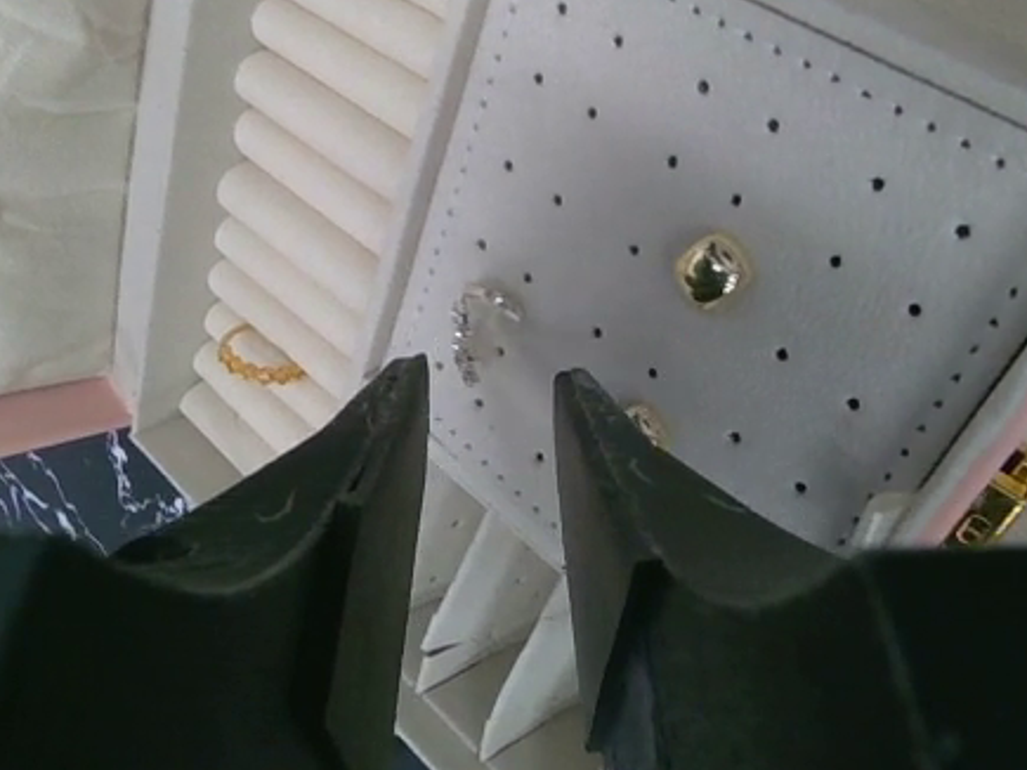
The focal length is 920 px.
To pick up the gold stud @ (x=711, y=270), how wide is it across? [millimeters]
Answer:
11 mm, roughly.
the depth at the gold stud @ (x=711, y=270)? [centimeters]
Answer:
Looks like 13.7 cm.
